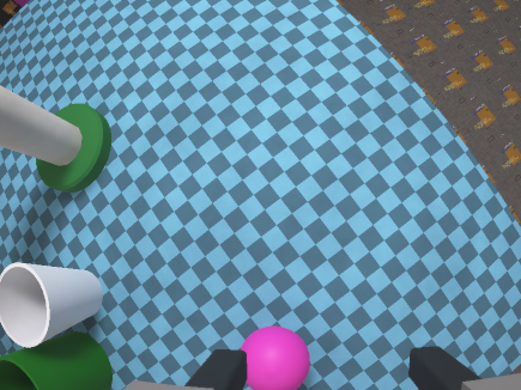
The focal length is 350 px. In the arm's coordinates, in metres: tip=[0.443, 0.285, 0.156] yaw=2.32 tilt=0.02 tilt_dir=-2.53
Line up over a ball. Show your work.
Ball: pixel (276, 360)
Where the gripper would land: (315, 304)
Gap right in the image: about -0.030 m
Gap up in the image: about -0.032 m
Image right, in the arm's axes = (cos(yaw), sin(yaw)) = (cos(2.32), sin(2.32)) = (-0.681, 0.732)
Image up, in the arm's axes = (-sin(yaw), cos(yaw)) = (-0.732, -0.681)
Move = gap right * image right + gap up * image up = -0.030 * (-0.681, 0.732) + (-0.032) * (-0.732, -0.681) = (0.044, 0.000) m
Goal = tip + move = (0.443, 0.285) + (0.044, 0.000) = (0.487, 0.285) m
Length of the move = sqrt(0.044^2 + 0.000^2) = 0.044 m
Already lined up (within 0.02 m)? 0.044 >= 0.02, so no
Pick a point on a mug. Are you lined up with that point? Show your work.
Mug: pixel (58, 379)
Where the gripper would land: (315, 304)
Gap right in the image: about -0.203 m
Gap up in the image: about -0.055 m
Image right, in the arm's axes = (cos(yaw), sin(yaw)) = (cos(2.32), sin(2.32)) = (-0.681, 0.732)
Image up, in the arm's axes = (-sin(yaw), cos(yaw)) = (-0.732, -0.681)
Move = gap right * image right + gap up * image up = -0.203 * (-0.681, 0.732) + (-0.055) * (-0.732, -0.681) = (0.179, -0.111) m
Goal = tip + move = (0.443, 0.285) + (0.179, -0.111) = (0.622, 0.174) m
Length of the move = sqrt(0.179^2 + (-0.111)^2) = 0.211 m
Lined up (within 0.02 m)? 0.211 >= 0.02, so no
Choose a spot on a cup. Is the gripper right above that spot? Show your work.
Cup: pixel (29, 305)
Where the gripper would land: (315, 304)
Gap right in the image: about -0.250 m
Gap up in the image: about -0.002 m
Image right, in the arm's axes = (cos(yaw), sin(yaw)) = (cos(2.32), sin(2.32)) = (-0.681, 0.732)
Image up, in the arm's axes = (-sin(yaw), cos(yaw)) = (-0.732, -0.681)
Move = gap right * image right + gap up * image up = -0.250 * (-0.681, 0.732) + (-0.002) * (-0.732, -0.681) = (0.172, -0.182) m
Goal = tip + move = (0.443, 0.285) + (0.172, -0.182) = (0.615, 0.103) m
Length of the move = sqrt(0.172^2 + (-0.182)^2) = 0.250 m
Lined up (within 0.02 m)? 0.250 >= 0.02, so no
